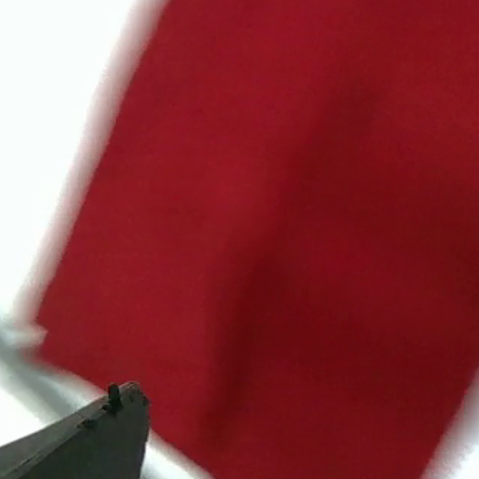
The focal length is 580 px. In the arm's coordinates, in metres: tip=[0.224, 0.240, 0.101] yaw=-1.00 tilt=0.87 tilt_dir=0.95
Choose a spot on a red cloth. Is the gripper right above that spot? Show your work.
Red cloth: at (356, 121)
Going straight down, the gripper lands at: (425, 346)
Gap right in the picture ~ -0.030 m
Gap up in the picture ~ 0.100 m
Picture right, in the arm's axes = (cos(yaw), sin(yaw)) = (cos(-1.00), sin(-1.00)) = (0.540, -0.841)
Picture up, in the arm's axes = (-sin(yaw), cos(yaw)) = (0.841, 0.540)
Move = gap right * picture right + gap up * picture up = -0.030 * (0.540, -0.841) + 0.100 * (0.841, 0.540) = (0.068, 0.079) m
Target = tip + move = (0.224, 0.240) + (0.068, 0.079) = (0.292, 0.319) m
Distance to move = sqrt(0.068**2 + 0.079**2) = 0.104 m
Lined up (within 0.02 m)? 0.104 >= 0.02, so no
